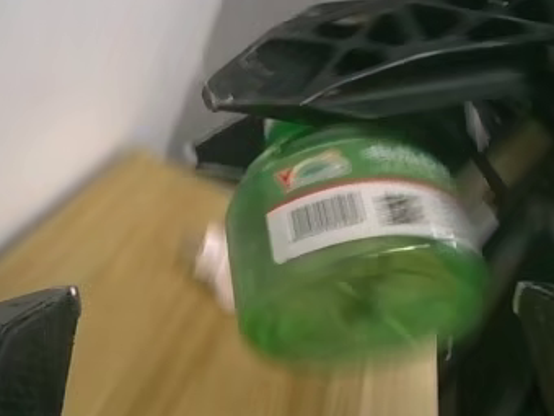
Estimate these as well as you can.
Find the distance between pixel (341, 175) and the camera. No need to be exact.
119mm.
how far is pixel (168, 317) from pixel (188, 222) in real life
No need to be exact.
111mm.
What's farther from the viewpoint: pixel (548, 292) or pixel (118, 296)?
Pixel (118, 296).
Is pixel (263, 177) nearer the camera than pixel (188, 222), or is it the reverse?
Pixel (263, 177).
